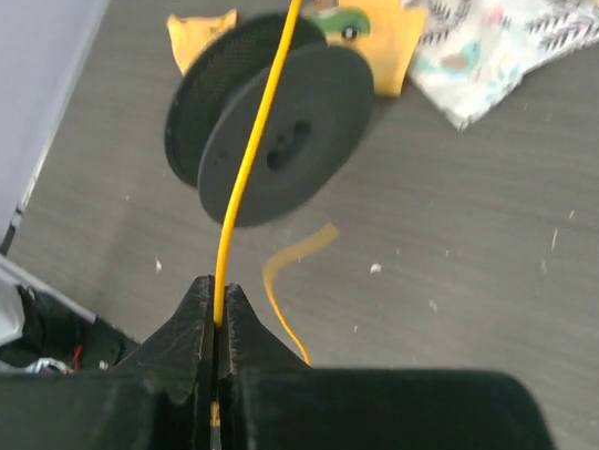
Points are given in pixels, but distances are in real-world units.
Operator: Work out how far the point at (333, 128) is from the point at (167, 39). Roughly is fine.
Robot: 0.37 m
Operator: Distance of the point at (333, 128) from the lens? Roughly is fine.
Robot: 0.47 m
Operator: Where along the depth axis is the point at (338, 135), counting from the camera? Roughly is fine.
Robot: 0.49 m
